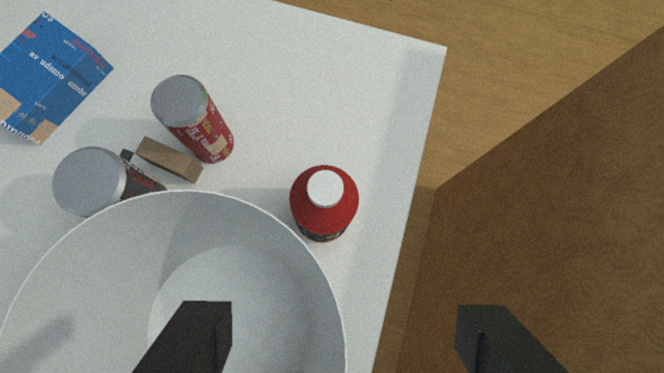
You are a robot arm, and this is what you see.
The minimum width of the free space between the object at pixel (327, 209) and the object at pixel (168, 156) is 4.9 in.
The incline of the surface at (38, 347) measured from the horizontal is 82 degrees.
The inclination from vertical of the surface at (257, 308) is 90 degrees.
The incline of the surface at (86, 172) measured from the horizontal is 0 degrees.
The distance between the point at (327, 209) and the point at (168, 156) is 8.3 in.
